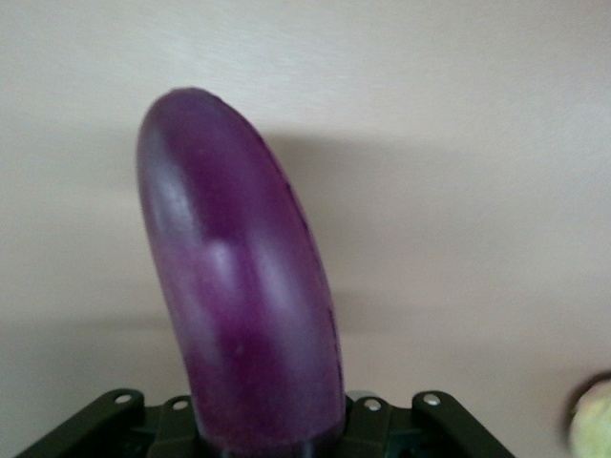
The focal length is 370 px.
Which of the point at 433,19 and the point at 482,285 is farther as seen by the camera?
the point at 482,285

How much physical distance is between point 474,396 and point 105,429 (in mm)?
242

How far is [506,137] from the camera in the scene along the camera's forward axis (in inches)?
8.12

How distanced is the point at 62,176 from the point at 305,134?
12.8 centimetres

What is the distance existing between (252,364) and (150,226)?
0.039m

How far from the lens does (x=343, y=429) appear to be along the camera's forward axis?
3.82 inches

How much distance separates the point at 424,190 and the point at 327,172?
57 millimetres

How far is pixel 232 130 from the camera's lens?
0.280ft

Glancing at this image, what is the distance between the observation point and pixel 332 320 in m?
0.098

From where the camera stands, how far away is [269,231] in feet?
0.264

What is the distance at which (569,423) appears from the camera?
0.907 feet

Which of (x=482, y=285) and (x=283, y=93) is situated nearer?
(x=283, y=93)

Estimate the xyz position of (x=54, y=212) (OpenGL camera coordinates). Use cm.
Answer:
(-13.4, 1.1, -19.4)

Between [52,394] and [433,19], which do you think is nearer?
[433,19]

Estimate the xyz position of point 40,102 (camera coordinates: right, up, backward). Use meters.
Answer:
(-0.130, 0.063, -0.178)

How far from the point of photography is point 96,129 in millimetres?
184

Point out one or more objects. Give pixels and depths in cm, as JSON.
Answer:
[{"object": "peach", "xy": [594, 422], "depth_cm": 24.2}, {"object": "eggplant", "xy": [240, 287], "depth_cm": 7.7}]

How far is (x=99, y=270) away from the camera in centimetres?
20.6
